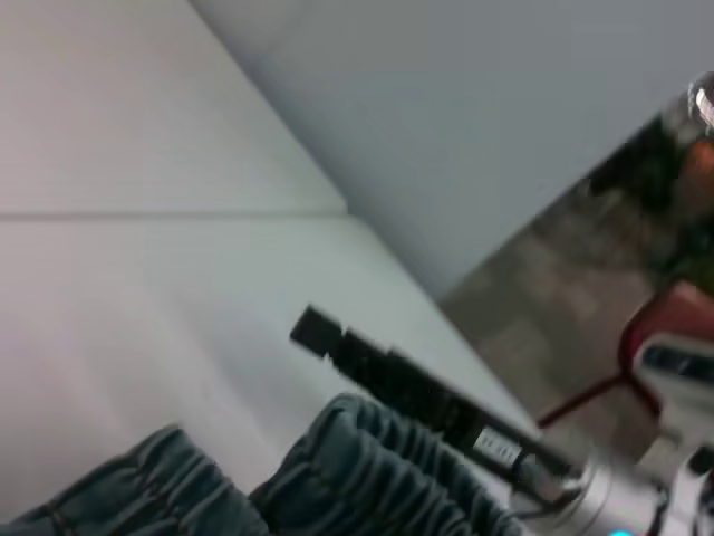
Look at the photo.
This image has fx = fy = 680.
range point (134, 401) to point (155, 191) (centimeters): 20.7
point (134, 401) observed depth (centimeters): 36.9
closer to viewer point (457, 239) vs point (290, 203): point (290, 203)
